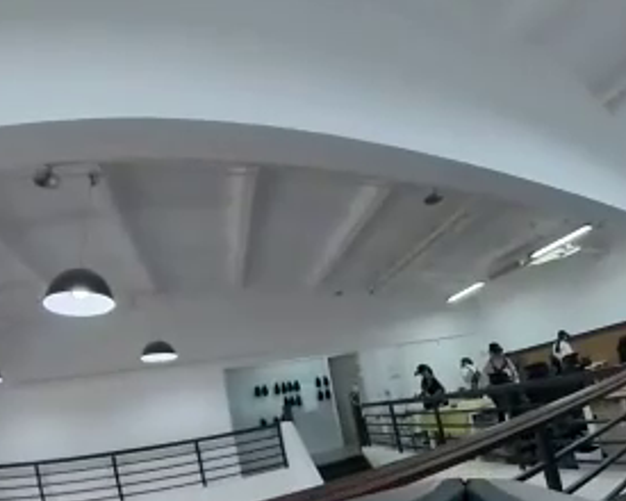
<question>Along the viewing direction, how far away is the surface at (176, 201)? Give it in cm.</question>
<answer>423.3</answer>
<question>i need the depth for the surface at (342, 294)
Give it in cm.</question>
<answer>681.2</answer>
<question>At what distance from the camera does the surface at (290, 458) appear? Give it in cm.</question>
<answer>527.4</answer>
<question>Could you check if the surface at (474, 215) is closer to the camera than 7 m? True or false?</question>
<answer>True.</answer>
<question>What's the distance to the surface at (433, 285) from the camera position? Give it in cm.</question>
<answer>629.2</answer>
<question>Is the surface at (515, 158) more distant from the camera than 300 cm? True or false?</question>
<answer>False.</answer>
